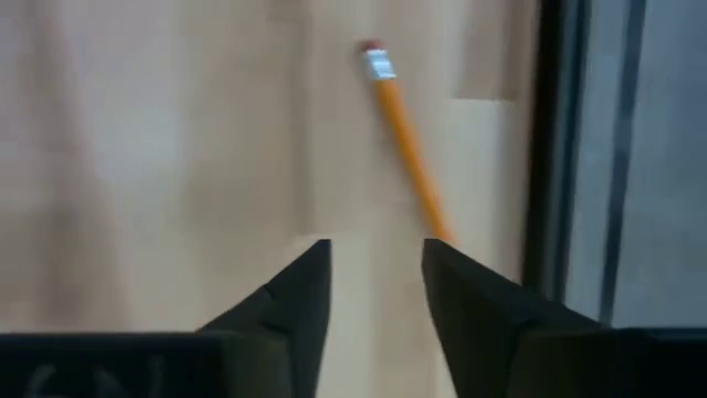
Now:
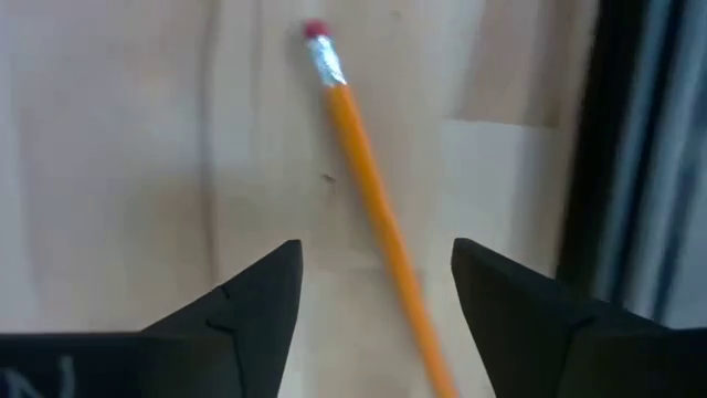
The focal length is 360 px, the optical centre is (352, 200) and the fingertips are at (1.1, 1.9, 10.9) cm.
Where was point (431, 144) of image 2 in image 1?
[441, 116]
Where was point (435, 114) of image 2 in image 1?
[442, 95]
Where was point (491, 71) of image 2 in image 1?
[474, 63]
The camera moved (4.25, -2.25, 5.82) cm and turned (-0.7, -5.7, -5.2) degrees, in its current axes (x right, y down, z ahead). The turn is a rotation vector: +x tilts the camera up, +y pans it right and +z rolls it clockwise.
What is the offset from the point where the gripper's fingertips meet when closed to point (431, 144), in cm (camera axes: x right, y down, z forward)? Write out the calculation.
Match in image 1: (441, 116)
Lens distortion: small
Corrected for the turn = (441, 116) rotated by (0.7, 5.7, 5.2) degrees = (488, 119)
Parallax in x = 488 - 431 = 57 px
Pixels from centre = 488 - 352 = 136 px
Depth = (focal length × move right - pixels from centre × move ahead) / parallax = (360 × 4.25 - 136 × 5.82) / 57 = (1530 - 791.52) / 57 = 738.48 / 57 = 13.0 cm
Right of the camera = (x - centre x) × depth / focal length = (431 - 352) × 13.0 / 360 = 2.9 cm
Down from the camera = (y - centre y) × depth / focal length = (144 - 200) × 13.0 / 360 = -2.0 cm
Offset = (right, down, depth) - fingertips = (2.9, -2.0, 13.0) - (1.1, 1.9, 10.9) = (1.8, -3.9, 2.1) cm
Between the fingers? no
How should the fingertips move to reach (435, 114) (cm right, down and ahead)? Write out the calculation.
Match in image 1: (442, 95)
Lens distortion: small
Corrected for the turn = (442, 95) rotated by (0.7, 5.7, 5.2) degrees = (491, 97)
Parallax in x = 491 - 435 = 56 px
Pixels from centre = 491 - 352 = 139 px
Depth = (focal length × move right - pixels from centre × move ahead) / parallax = (360 × 4.25 - 139 × 5.82) / 56 = (1530 - 808.98) / 56 = 721.02 / 56 = 12.9 cm
Right of the camera = (x - centre x) × depth / focal length = (435 - 352) × 12.9 / 360 = 3.0 cm
Down from the camera = (y - centre y) × depth / focal length = (114 - 200) × 12.9 / 360 = -3.1 cm
Offset = (right, down, depth) - fingertips = (3.0, -3.1, 12.9) - (1.1, 1.9, 10.9) = (1.9, -5.0, 2.0) cm
Between the fingers? no
